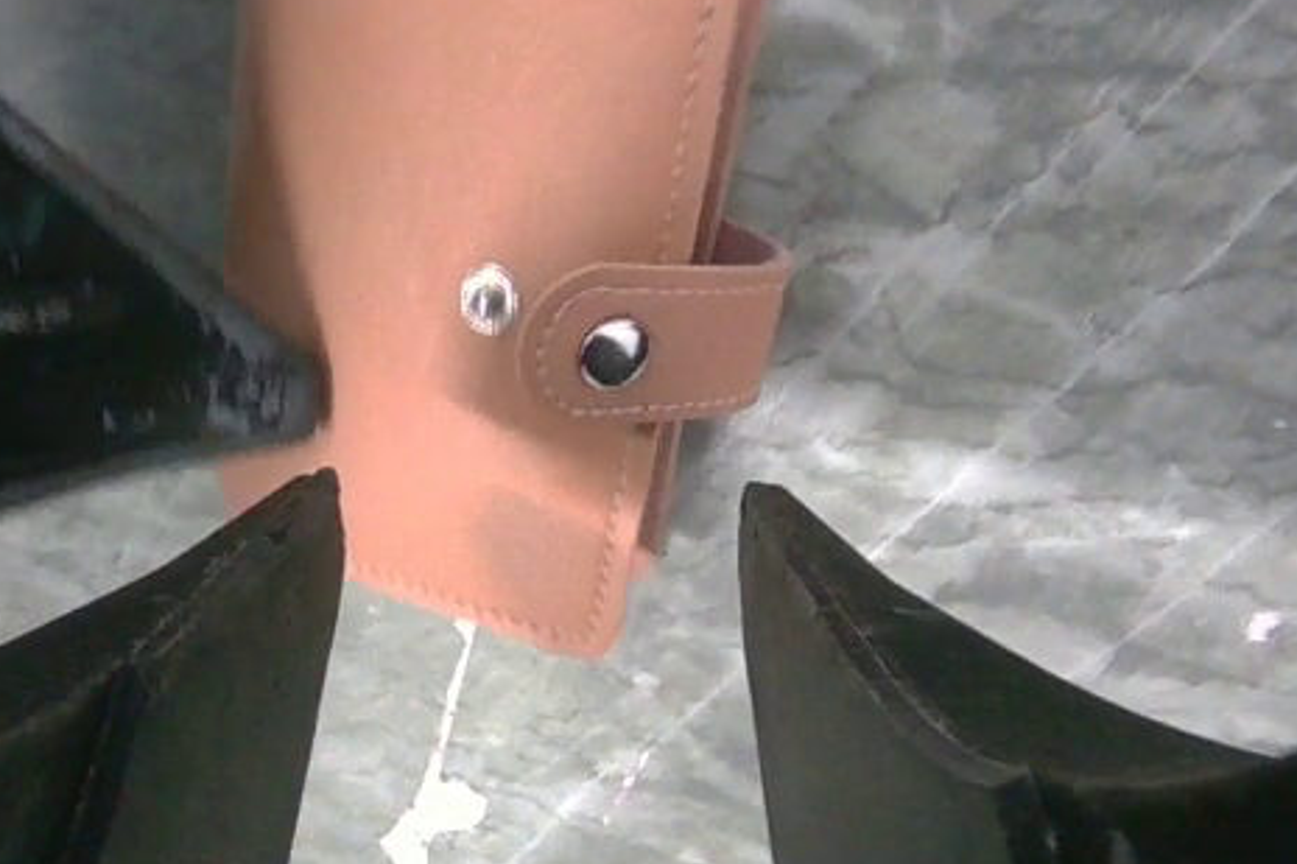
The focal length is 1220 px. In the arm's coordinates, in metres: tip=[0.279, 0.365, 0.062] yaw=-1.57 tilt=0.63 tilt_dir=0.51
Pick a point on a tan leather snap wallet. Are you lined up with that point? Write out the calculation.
Tan leather snap wallet: pixel (496, 29)
Where the gripper would land, going straight down: (588, 445)
Offset right in the image ≈ -0.011 m
Offset up in the image ≈ 0.055 m
Image right, in the arm's axes = (cos(yaw), sin(yaw)) = (cos(-1.57), sin(-1.57)) = (0.001, -1.000)
Image up, in the arm's axes = (-sin(yaw), cos(yaw)) = (1.000, 0.001)
Move = offset right × image right + offset up × image up = -0.011 × (0.001, -1.000) + 0.055 × (1.000, 0.001) = (0.055, 0.011) m
Target = tip + move = (0.279, 0.365) + (0.055, 0.011) = (0.334, 0.376) m
Distance to move = √(0.055² + 0.011²) = 0.056 m
Lined up (within 0.02 m)? 0.056 ≥ 0.02, so no
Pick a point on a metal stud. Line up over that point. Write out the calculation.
Metal stud: pixel (613, 359)
Where the gripper would land, going straight down: (588, 445)
Offset right in the image ≈ 0.009 m
Offset up in the image ≈ 0.018 m
Image right, in the arm's axes = (cos(yaw), sin(yaw)) = (cos(-1.57), sin(-1.57)) = (0.001, -1.000)
Image up, in the arm's axes = (-sin(yaw), cos(yaw)) = (1.000, 0.001)
Move = offset right × image right + offset up × image up = 0.009 × (0.001, -1.000) + 0.018 × (1.000, 0.001) = (0.018, -0.009) m
Target = tip + move = (0.279, 0.365) + (0.018, -0.009) = (0.297, 0.356) m
Distance to move = √(0.018² + (-0.009)²) = 0.02012 m
Lined up to begin with (within 0.02 m)? 0.02012 ≥ 0.02, so no
